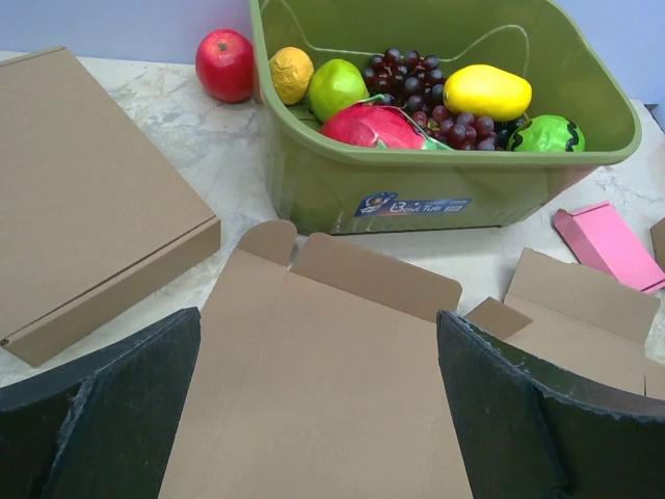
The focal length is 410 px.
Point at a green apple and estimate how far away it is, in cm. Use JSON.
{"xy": [338, 87], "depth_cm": 44.4}
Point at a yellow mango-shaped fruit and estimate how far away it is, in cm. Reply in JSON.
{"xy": [481, 88], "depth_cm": 45.9}
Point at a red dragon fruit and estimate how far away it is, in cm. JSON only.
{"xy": [366, 125], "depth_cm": 38.7}
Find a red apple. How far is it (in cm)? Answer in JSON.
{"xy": [224, 54], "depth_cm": 45.5}
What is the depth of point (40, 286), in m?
0.300
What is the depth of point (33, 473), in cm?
6.7
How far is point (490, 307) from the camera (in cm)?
39.5
